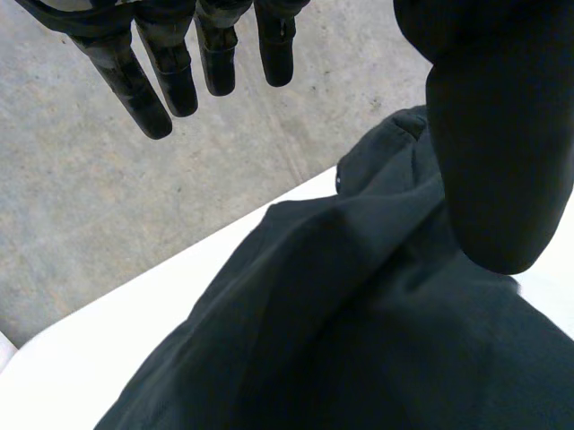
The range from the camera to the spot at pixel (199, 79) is 59.6 cm.
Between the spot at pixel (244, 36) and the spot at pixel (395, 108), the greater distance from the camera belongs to the spot at pixel (395, 108).
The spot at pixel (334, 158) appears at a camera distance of 71.2 cm.
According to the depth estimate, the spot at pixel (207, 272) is 54.3 cm from the camera.
